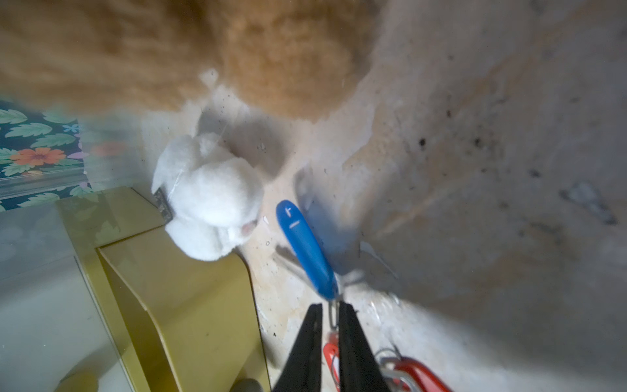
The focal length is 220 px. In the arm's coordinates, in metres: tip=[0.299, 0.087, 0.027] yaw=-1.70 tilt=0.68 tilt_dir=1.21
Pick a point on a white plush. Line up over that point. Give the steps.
White plush: at (210, 183)
Where the gripper would land: (348, 289)
Gap right in the image ≈ -0.051 m
Gap up in the image ≈ 0.051 m
Image right, in the arm's axes = (cos(yaw), sin(yaw)) = (cos(-1.70), sin(-1.70)) = (-0.129, -0.992)
Image up, in the arm's axes = (-sin(yaw), cos(yaw)) = (0.992, -0.129)
Move = gap right × image right + gap up × image up = -0.051 × (-0.129, -0.992) + 0.051 × (0.992, -0.129) = (0.057, 0.044) m
New position = tip + move = (0.299, 0.087) + (0.057, 0.044) = (0.356, 0.131) m
Distance to move = √(0.057² + 0.044²) = 0.072 m
Already lined up (within 0.02 m)? 0.072 ≥ 0.02, so no
